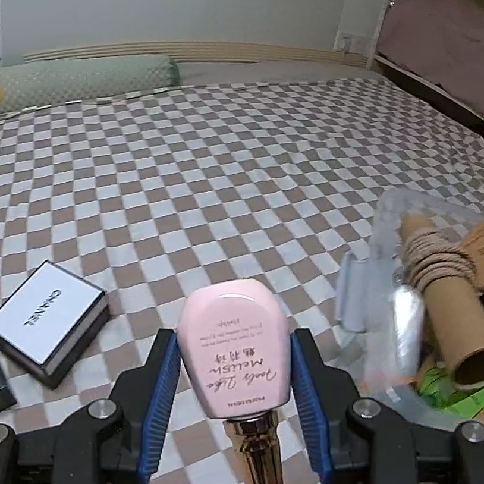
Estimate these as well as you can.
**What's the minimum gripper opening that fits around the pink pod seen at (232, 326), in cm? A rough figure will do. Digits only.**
3

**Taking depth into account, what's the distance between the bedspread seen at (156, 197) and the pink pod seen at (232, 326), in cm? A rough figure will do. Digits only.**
51

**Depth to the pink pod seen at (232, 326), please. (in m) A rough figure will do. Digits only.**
0.11

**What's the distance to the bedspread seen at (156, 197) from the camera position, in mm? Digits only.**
587

